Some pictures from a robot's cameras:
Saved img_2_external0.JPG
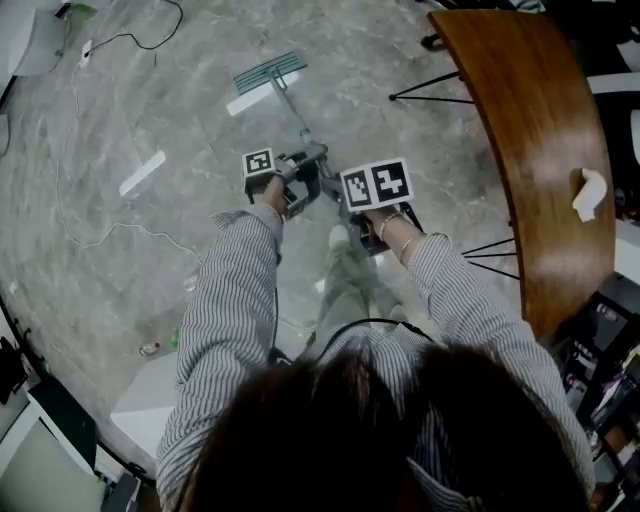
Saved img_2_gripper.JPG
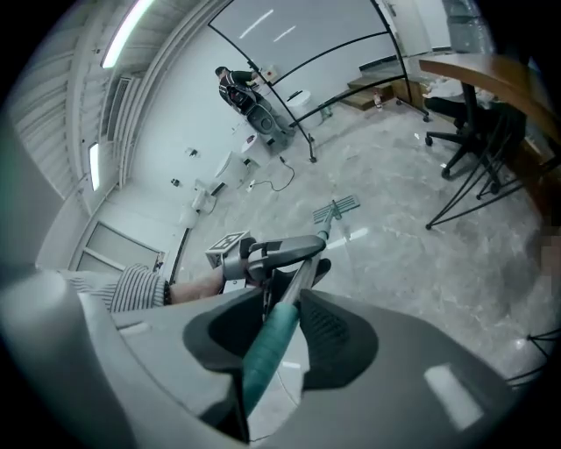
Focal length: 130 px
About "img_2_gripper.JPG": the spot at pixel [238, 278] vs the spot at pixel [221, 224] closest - the spot at pixel [238, 278]
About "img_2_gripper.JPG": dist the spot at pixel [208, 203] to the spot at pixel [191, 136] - 1.5 m
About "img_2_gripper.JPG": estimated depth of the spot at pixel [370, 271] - 0.6 m
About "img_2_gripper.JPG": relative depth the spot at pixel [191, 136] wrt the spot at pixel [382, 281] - 1.6 m
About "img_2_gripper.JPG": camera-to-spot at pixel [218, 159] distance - 2.6 m
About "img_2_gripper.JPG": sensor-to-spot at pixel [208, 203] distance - 2.9 m
